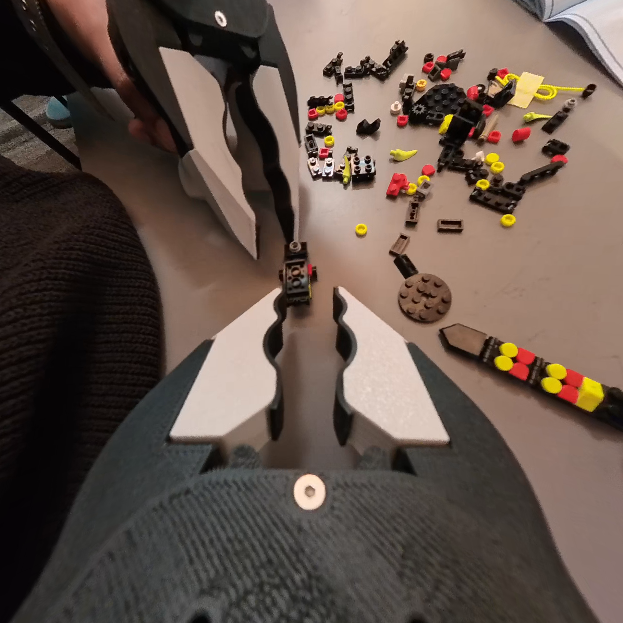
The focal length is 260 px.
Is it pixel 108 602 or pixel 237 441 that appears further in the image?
pixel 237 441

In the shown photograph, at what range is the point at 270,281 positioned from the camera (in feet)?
0.61

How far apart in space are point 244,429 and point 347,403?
0.03 meters

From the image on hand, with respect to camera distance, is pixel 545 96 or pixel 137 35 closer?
pixel 137 35

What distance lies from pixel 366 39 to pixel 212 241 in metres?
0.23

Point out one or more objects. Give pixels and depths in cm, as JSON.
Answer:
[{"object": "paper booklet", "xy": [590, 33], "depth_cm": 19.6}, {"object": "round black plate", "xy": [424, 298], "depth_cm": 16.6}, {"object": "assembly", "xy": [296, 279], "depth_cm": 16.7}, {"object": "dark knitted sleeve", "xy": [67, 303], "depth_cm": 14.1}]

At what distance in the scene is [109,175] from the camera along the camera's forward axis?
0.23 metres

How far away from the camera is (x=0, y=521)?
11.0 cm

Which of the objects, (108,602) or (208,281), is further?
(208,281)

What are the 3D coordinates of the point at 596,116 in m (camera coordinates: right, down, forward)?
(0.205, -0.140, 0.188)

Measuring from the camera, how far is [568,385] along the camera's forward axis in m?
0.14

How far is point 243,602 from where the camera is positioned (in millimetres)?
38

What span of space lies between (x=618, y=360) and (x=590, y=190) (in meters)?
0.11

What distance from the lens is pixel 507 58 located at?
0.21 m

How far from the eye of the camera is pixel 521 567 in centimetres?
4.1

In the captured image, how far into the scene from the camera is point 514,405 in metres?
0.14

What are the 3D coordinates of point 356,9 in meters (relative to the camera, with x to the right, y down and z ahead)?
(0.043, -0.289, 0.251)

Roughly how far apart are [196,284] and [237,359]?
0.418ft
